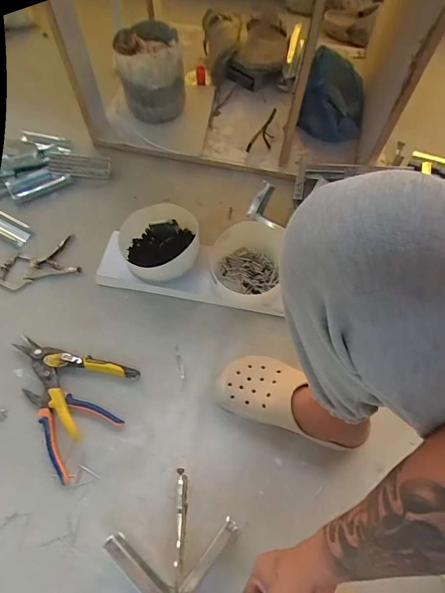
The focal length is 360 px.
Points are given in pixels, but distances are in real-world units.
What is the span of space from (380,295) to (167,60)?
81.0cm

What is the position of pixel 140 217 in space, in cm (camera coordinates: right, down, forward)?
(-16.4, -15.8, 71.6)

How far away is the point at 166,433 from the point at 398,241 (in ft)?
1.740

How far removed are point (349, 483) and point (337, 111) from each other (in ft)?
2.611

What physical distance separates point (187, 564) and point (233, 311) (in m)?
0.416

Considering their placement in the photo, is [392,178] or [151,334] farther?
[151,334]

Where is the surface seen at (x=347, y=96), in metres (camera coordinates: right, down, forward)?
(0.284, -0.454, 0.817)

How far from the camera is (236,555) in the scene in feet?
1.778

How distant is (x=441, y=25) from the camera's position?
0.529 metres

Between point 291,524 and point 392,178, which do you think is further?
point 291,524

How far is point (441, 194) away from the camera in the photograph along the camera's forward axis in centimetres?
21.4

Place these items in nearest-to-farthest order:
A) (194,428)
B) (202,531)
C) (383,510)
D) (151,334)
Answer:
1. (383,510)
2. (202,531)
3. (194,428)
4. (151,334)

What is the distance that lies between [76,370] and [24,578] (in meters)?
0.303

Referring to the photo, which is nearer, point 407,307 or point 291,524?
point 407,307

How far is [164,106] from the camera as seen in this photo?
873 millimetres

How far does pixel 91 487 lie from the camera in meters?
0.579

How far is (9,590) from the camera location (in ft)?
1.686

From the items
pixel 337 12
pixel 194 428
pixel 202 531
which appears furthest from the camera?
pixel 337 12

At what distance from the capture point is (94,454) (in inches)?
23.49

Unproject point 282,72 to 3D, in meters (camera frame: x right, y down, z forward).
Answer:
(0.160, -0.595, 0.952)

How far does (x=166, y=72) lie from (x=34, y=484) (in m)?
0.867

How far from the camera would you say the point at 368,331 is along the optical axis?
0.241 meters

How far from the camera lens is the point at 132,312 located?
27.88 inches
